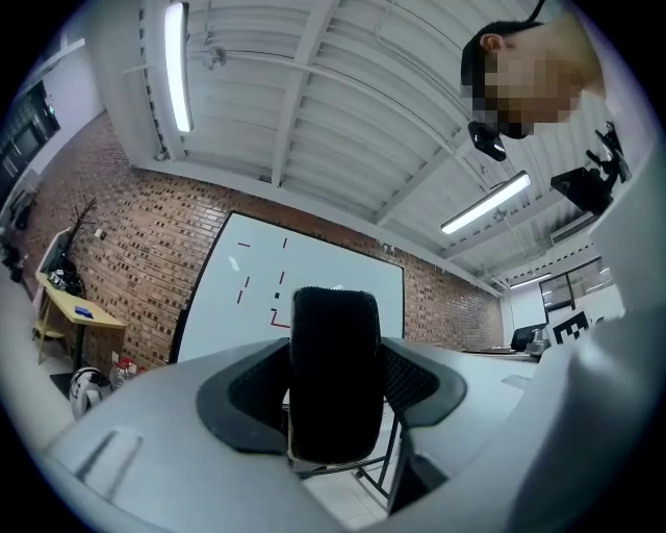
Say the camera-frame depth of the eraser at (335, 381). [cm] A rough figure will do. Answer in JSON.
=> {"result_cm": 8}
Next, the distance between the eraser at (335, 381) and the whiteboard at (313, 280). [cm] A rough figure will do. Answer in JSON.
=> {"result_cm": 76}
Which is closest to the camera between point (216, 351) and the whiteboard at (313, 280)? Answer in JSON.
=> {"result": "point (216, 351)"}
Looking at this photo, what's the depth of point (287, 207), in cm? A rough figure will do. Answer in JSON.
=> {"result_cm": 178}
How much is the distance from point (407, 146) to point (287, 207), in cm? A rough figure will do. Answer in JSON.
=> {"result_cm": 151}
